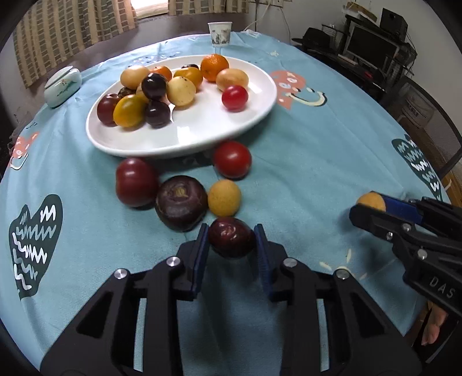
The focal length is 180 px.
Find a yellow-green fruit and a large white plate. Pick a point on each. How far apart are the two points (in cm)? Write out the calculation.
Yellow-green fruit: at (225, 192), depth ~ 12.8 cm
Large white plate: at (196, 127), depth ~ 18.7 cm
Gap in the image plane ~ 7.6 cm
Depth gap = 18.7 - 12.8 = 5.9 cm
Straight-line distance = sqrt(gap in the image plane**2 + depth gap**2) = sqrt(7.6**2 + 5.9**2) = 9.6 cm
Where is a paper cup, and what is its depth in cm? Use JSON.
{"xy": [220, 30], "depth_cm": 37.0}
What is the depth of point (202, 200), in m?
0.13
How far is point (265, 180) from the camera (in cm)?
15.8
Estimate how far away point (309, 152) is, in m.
0.18
